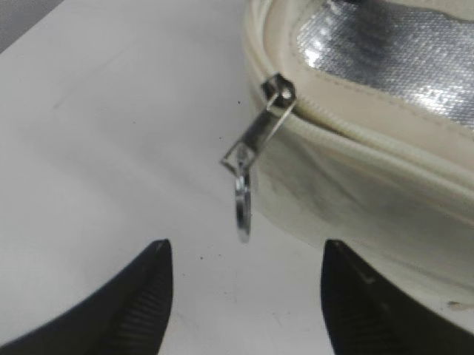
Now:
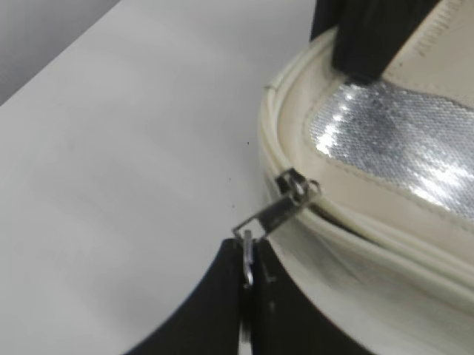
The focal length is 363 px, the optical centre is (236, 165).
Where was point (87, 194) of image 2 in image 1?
[76, 150]
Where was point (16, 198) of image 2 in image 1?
[4, 154]
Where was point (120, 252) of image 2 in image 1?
[109, 207]
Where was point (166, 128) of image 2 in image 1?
[157, 86]
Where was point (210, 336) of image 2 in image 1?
on the gripper
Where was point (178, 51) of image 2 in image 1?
[171, 11]
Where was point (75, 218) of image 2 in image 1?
[63, 174]
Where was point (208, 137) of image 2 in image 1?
[200, 96]
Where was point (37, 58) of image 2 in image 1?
[28, 19]
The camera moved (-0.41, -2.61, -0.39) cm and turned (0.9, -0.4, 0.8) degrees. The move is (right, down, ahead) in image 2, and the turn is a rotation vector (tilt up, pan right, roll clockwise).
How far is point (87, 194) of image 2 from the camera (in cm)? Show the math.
Same point in image 1: (76, 150)
Lens distortion: small
Corrected for the turn = (76, 150) rotated by (-0.9, 0.4, -0.8) degrees = (79, 158)
Shift in y = 158 − 194 = -36 px
Pixels from centre = 158 − 165 = -7 px
Depth = (focal length × move down − pixels from centre × move ahead) / shift = (363 × (-2.61) − (-7) × (-0.39)) / (-36) = (-947.43 − 2.73) / (-36) = -950.16 / (-36) = 26.4 cm
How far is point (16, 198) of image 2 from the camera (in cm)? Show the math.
Same point in image 1: (4, 154)
Lens distortion: small
Corrected for the turn = (4, 154) rotated by (-0.9, 0.4, -0.8) degrees = (8, 163)
Shift in y = 163 − 198 = -35 px
Pixels from centre = 163 − 165 = -2 px
Depth = (focal length × move down − pixels from centre × move ahead) / shift = (363 × (-2.61) − (-2) × (-0.39)) / (-35) = (-947.43 − 0.78) / (-35) = -948.21 / (-35) = 27.1 cm
